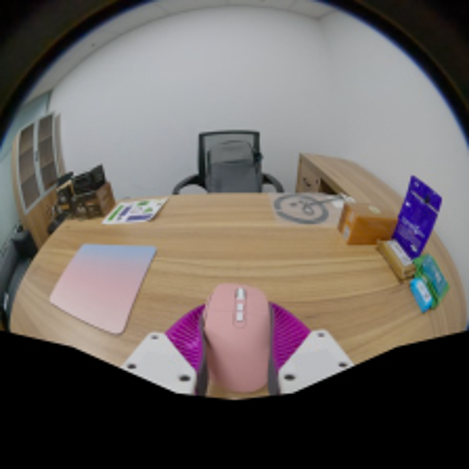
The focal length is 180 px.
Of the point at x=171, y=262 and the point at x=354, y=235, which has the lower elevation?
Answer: the point at x=171, y=262
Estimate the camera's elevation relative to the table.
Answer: approximately 0.237 m
